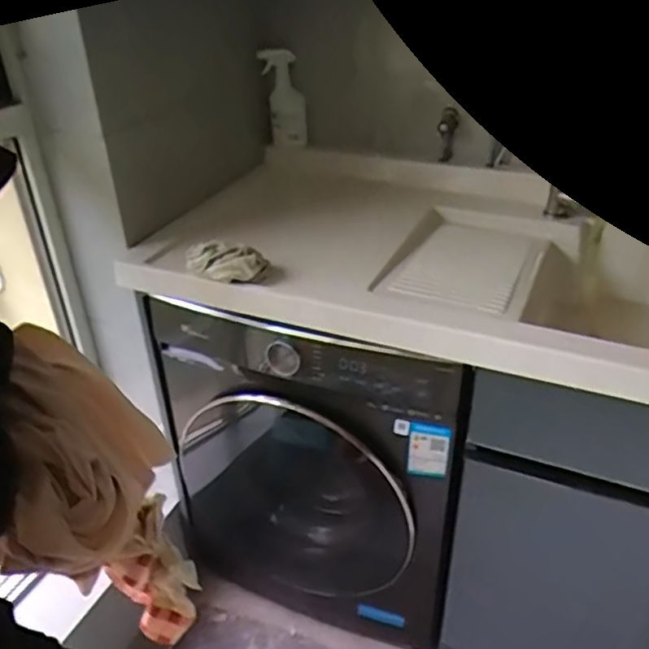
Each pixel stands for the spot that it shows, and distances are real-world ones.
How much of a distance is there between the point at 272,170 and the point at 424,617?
3.324 ft

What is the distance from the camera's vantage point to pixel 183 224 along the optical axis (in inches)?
50.03

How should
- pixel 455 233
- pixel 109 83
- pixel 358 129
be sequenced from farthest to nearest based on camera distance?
pixel 358 129 → pixel 455 233 → pixel 109 83

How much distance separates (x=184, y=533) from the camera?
1.46 m

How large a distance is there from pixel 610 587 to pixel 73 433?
47.37 inches

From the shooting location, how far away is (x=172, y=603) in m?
0.37

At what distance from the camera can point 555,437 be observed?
0.98 meters

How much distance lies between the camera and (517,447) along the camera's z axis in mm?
1004

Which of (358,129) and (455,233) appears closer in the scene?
(455,233)

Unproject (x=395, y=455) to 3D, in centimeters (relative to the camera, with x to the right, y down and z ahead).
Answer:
(12.2, 22.5, 108.0)

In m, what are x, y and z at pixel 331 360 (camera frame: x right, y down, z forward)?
(0.011, 0.058, 1.007)

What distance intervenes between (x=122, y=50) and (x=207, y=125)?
0.931 ft

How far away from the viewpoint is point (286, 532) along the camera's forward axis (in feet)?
4.91

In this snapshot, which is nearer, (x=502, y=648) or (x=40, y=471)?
(x=40, y=471)

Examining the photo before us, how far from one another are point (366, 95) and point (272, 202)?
39.5 centimetres

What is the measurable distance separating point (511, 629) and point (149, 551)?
1.14m

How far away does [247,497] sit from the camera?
4.817 ft

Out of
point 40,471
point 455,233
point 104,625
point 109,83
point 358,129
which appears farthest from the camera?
point 358,129

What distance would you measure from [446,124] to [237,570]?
3.662 ft

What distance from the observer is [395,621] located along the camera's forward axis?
1293 mm

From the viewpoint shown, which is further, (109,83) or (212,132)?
(212,132)

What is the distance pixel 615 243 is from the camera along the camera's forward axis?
47.45 inches

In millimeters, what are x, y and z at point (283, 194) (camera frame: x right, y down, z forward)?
(-92, -292, 1411)
